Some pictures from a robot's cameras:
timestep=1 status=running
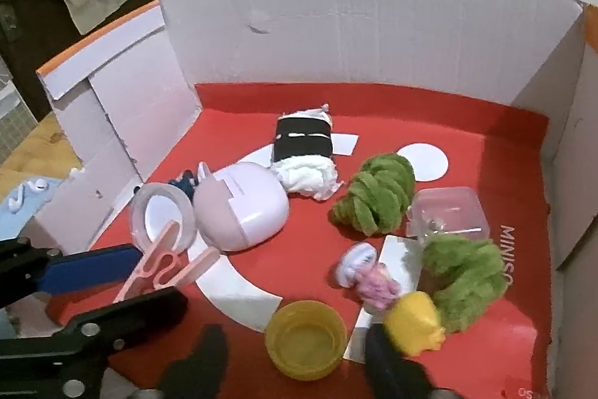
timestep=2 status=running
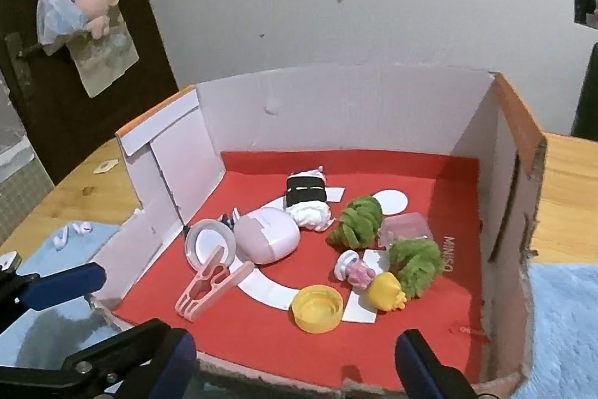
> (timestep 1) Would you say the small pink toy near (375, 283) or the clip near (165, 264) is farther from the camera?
The clip is deeper.
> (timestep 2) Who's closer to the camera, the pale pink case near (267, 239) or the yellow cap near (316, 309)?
The yellow cap, it seems.
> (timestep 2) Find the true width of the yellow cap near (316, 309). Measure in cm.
My estimate is 3.3 cm.
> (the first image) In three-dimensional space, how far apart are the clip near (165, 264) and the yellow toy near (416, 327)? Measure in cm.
Close to 11.6 cm.
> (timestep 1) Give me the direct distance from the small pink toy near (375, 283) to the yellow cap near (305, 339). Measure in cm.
Best guess: 3.4 cm.
